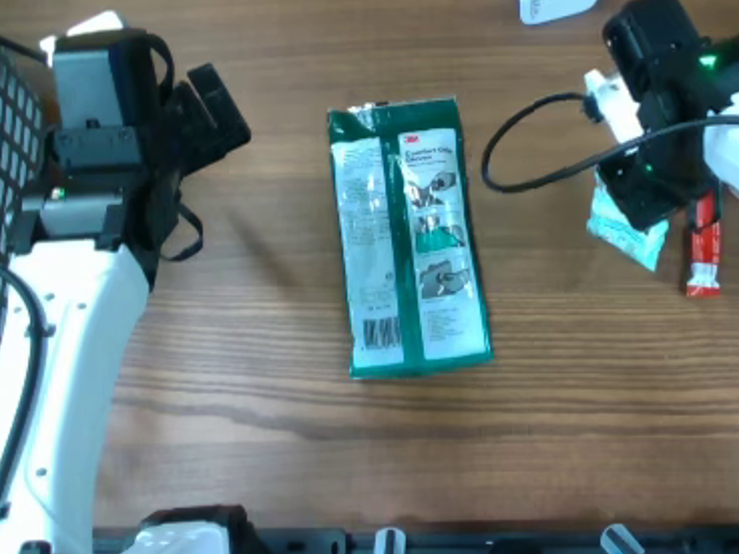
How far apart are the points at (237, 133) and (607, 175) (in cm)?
29.9
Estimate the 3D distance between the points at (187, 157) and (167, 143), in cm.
5.5
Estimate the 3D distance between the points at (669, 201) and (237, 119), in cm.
35.2
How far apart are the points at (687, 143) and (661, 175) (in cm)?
10.2
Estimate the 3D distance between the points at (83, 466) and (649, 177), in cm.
45.5
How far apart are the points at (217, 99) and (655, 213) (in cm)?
35.9
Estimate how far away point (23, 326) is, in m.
0.480
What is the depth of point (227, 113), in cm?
72.1
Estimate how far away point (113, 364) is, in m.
0.507
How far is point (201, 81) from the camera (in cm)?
71.4
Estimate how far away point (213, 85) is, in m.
0.717
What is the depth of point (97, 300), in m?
0.492
